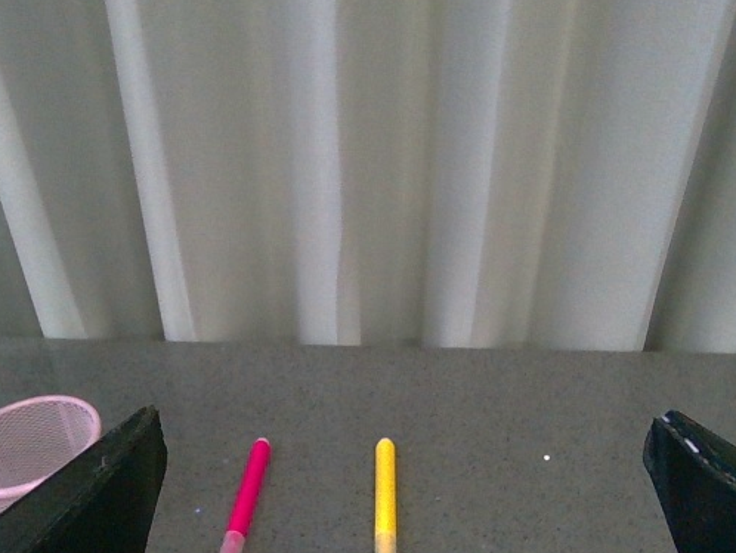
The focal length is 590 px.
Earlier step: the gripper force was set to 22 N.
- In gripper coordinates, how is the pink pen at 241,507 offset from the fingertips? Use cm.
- left: 8.8 cm / down: 28.9 cm / forward: 22.6 cm
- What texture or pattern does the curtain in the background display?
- Vertical folds
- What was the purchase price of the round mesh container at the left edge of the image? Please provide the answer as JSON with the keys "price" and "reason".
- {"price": null, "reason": "The price cannot be determined from the photo."}
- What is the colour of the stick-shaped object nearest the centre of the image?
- Yellow
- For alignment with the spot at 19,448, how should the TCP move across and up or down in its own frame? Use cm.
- left: 23.3 cm / down: 22.1 cm
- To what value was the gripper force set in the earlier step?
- 22 N
